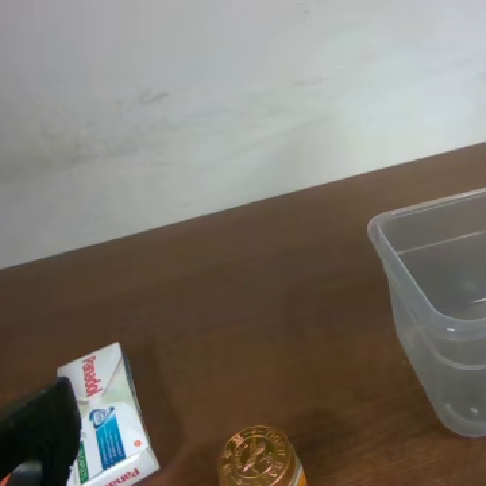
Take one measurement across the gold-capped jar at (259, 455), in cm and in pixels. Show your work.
True span ≈ 3.9 cm
Endpoints: (220, 455), (294, 455)
Apparent span = 294 - 220 = 74 px
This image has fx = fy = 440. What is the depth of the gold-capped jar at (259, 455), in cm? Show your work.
Distance = focal length * true span / apparent span = 440 * 3.9 / 74 = 23.2 cm
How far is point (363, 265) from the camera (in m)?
0.440
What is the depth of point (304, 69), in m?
0.567
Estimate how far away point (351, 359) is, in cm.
33.5
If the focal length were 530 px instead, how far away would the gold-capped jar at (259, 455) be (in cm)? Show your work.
Distance = focal length * true span / apparent span = 530 * 3.9 / 74 = 27.9 cm
